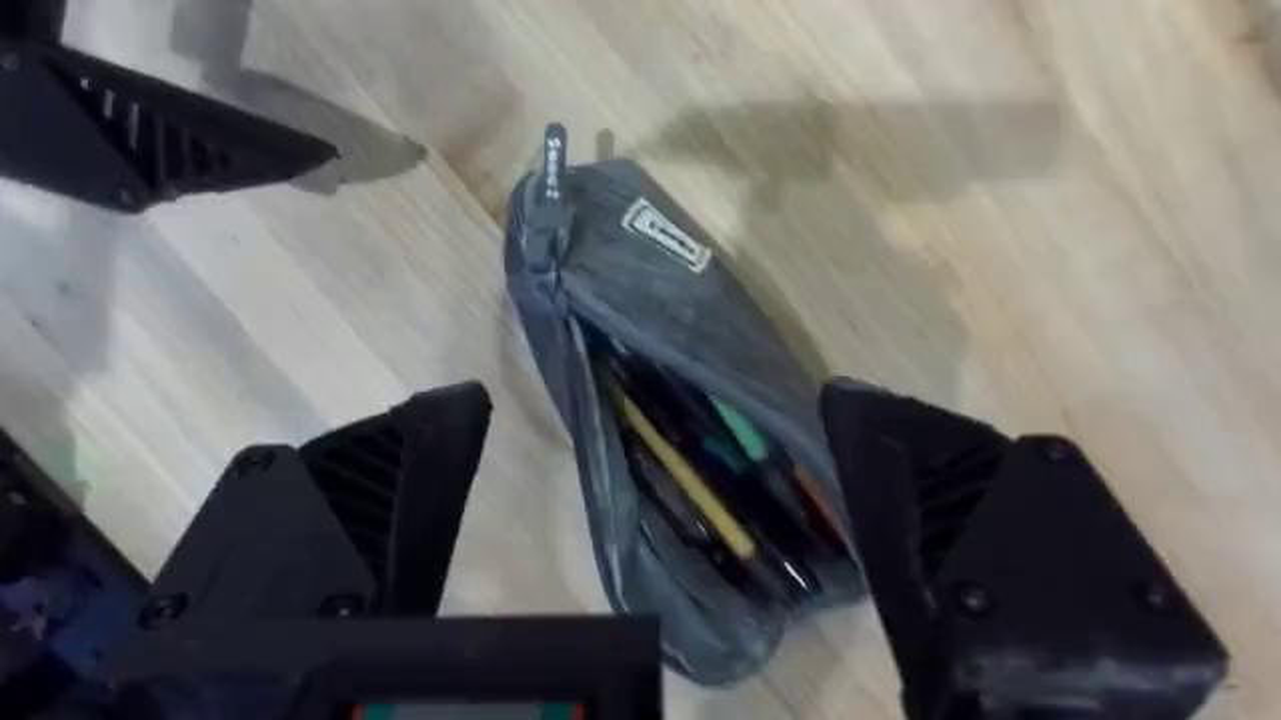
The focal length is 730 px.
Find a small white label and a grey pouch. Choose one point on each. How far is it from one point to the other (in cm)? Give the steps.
Small white label: pixel (647, 221), depth: about 29.1 cm
Grey pouch: pixel (621, 281), depth: about 25.8 cm
Offset across the image: about 2.8 cm
Depth offset = 29.1 - 25.8 = 3.3 cm
Straight-line distance = sqrt(offset across the image^2 + depth offset^2) = sqrt(2.8^2 + 3.3^2) = 4.3 cm
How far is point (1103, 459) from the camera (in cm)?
34.0
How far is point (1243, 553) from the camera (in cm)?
34.5
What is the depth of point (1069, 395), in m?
0.334
